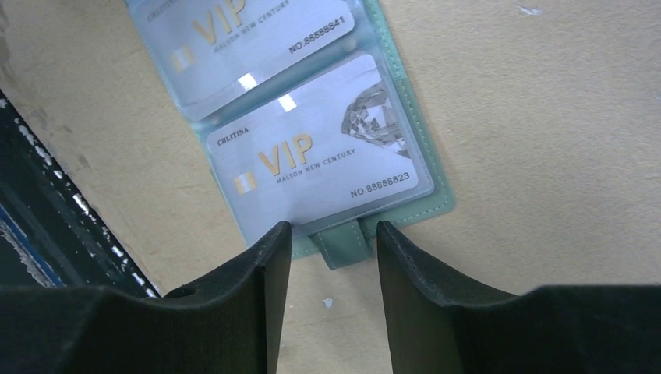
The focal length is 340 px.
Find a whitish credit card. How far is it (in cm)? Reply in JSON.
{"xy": [310, 157], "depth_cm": 14.5}
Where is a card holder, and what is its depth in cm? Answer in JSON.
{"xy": [281, 70], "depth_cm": 14.2}
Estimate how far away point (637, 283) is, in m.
0.133
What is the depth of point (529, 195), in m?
0.135
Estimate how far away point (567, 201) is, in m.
0.132
